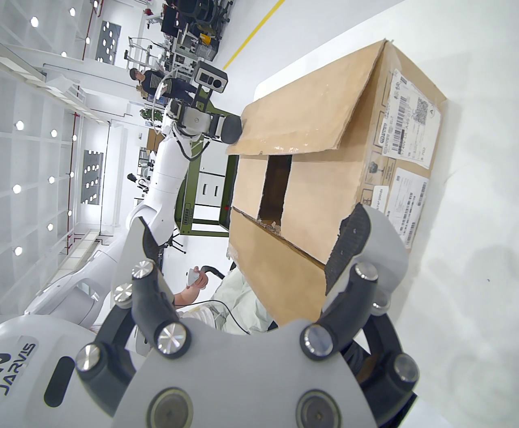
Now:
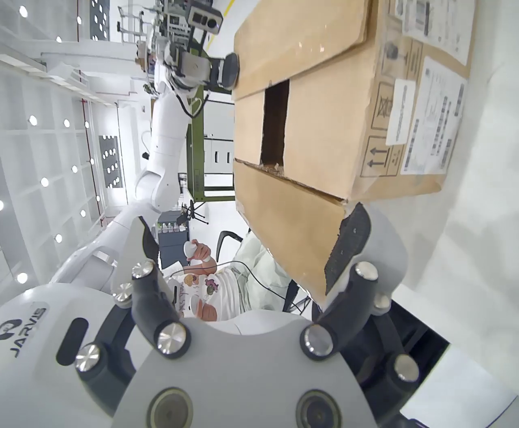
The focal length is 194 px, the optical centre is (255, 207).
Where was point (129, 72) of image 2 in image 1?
[129, 96]
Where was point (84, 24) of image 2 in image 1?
[91, 45]
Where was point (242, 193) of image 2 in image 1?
[237, 240]
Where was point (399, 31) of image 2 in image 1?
[380, 153]
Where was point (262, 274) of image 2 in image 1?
[242, 315]
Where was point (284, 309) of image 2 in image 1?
hidden
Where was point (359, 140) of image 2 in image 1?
hidden
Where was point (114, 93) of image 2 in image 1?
[109, 112]
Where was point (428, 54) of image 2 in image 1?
[399, 166]
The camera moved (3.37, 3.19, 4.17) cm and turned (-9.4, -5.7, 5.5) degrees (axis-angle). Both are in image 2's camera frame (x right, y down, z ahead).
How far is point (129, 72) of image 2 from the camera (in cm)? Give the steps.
Match in image 1: (129, 96)
Lens distortion: too large to triangulate
Depth by eye ≈ 500.1 cm
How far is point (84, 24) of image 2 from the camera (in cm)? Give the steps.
Match in image 1: (91, 45)
Lens distortion: too large to triangulate
Depth by eye ≈ 448.1 cm
